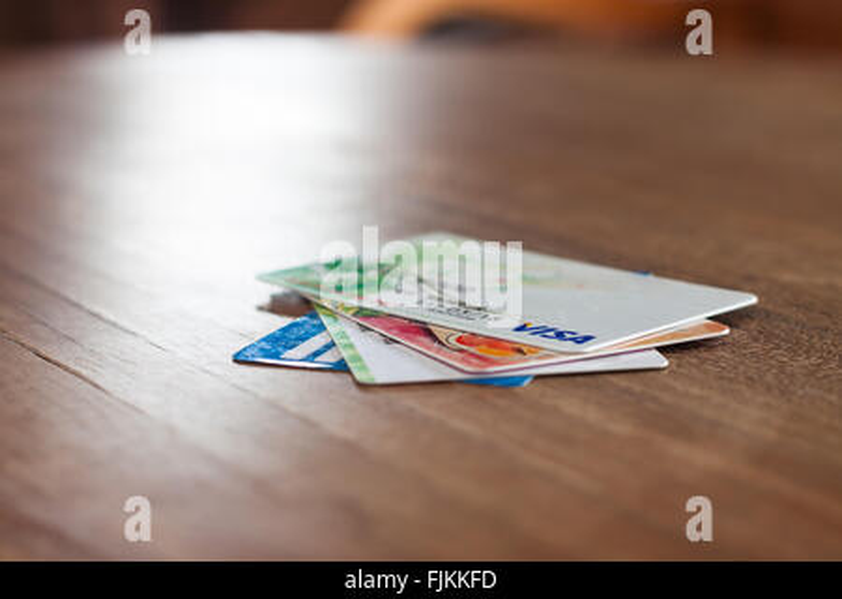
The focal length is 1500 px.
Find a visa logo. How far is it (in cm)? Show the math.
Location: (552, 334)
Endpoints: (513, 328), (595, 337)
Span in pixels = √((595 − 513)² + (337 − 328)²) = 82 px
Real span ≈ 1.6 cm
Depth = focal length × real span / span in pixels = 1500 × 1.6 / 82 = 29.3 cm
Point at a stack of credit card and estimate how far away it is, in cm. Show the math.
Location: (481, 330)
Endpoints: (234, 356), (754, 300)
Span in pixels = √((754 − 234)² + (356 − 300)²) = 523 px
Real span ≈ 10.5 cm
Depth = focal length × real span / span in pixels = 1500 × 10.5 / 523 = 30.1 cm
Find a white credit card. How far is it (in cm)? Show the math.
Location: (541, 300)
Endpoints: (261, 277), (751, 304)
Span in pixels = √((751 − 261)² + (304 − 277)²) = 491 px
Real span ≈ 10.2 cm
Depth = focal length × real span / span in pixels = 1500 × 10.2 / 491 = 31.2 cm
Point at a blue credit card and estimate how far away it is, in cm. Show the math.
Location: (320, 350)
Endpoints: (234, 354), (526, 380)
Span in pixels = √((526 − 234)² + (380 − 354)²) = 293 px
Real span ≈ 5.7 cm
Depth = focal length × real span / span in pixels = 1500 × 5.7 / 293 = 29.2 cm
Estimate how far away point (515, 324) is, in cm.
30.1
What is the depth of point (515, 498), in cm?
24.2
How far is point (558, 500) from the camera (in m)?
0.24
